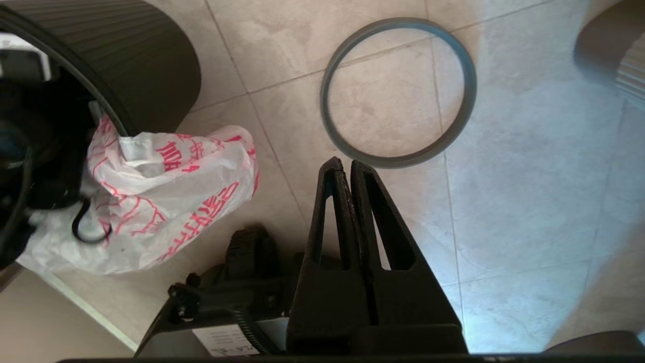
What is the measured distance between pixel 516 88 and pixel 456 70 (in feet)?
0.360

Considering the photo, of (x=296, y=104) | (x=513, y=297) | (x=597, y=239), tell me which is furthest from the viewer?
(x=513, y=297)

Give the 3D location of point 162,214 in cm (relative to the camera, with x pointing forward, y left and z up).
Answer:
(34.5, 17.4, -3.4)

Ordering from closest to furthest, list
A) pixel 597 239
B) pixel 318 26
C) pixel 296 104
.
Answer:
pixel 318 26
pixel 296 104
pixel 597 239

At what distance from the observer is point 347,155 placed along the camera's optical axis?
1.953ft

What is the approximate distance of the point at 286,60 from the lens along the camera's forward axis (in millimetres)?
511

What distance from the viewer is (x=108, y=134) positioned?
31.5 centimetres

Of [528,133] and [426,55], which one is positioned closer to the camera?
[426,55]

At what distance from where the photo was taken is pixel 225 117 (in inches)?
22.35

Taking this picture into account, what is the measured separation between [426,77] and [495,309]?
68.7cm

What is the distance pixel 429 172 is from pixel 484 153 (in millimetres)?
104

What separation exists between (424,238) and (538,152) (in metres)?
0.285

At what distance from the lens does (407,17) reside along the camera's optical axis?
472mm

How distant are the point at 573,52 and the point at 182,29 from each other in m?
0.605

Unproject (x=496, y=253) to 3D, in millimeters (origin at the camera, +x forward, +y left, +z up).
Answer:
(752, -400, -167)

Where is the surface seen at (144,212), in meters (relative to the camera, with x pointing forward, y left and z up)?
(0.334, 0.187, -0.031)

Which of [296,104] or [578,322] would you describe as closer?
[296,104]

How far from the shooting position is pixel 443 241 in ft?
2.402

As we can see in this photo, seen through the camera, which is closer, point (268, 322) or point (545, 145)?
point (268, 322)

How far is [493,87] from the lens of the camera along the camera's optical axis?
0.533 metres

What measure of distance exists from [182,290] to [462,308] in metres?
0.722

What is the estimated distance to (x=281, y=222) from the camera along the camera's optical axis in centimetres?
70.8

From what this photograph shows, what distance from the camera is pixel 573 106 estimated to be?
0.550 metres
